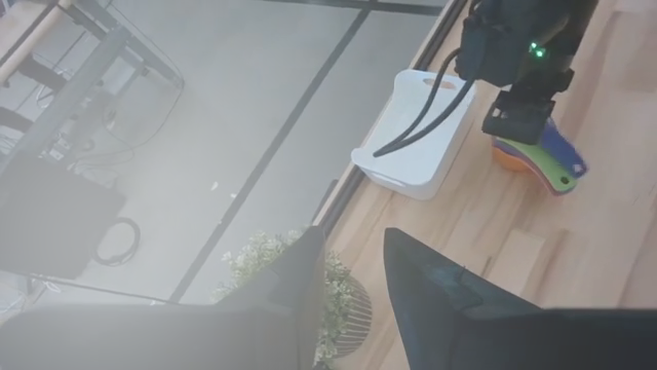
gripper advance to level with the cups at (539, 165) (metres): 0.320
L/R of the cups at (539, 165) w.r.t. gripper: right
